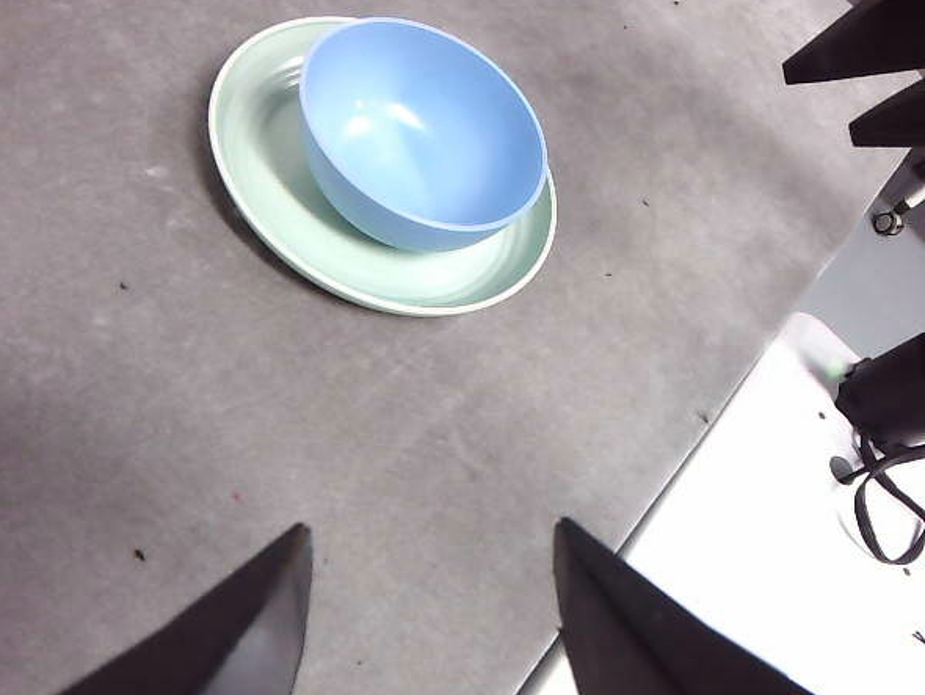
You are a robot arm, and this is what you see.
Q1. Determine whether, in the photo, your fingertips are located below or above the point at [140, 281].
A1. Below

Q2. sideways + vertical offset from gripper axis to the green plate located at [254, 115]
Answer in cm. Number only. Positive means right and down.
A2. -10, -7

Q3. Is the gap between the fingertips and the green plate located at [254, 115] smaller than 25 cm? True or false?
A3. False

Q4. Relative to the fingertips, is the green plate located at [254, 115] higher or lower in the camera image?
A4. Higher

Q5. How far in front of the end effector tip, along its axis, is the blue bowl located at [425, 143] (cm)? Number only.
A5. 35

